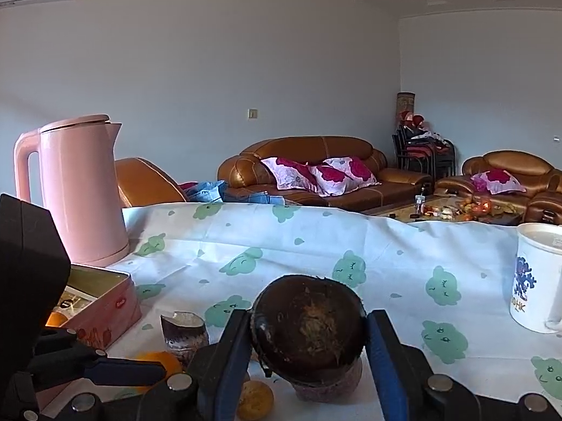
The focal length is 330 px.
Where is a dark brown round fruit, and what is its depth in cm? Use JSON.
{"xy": [308, 329], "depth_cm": 10.6}
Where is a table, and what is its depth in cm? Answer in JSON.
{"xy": [501, 365], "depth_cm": 23.5}
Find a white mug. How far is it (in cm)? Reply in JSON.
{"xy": [549, 277], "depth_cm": 25.4}
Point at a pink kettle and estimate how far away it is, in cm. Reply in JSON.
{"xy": [78, 190], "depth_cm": 40.0}
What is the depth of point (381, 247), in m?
0.43
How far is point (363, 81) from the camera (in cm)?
386.0
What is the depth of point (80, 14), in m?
1.68
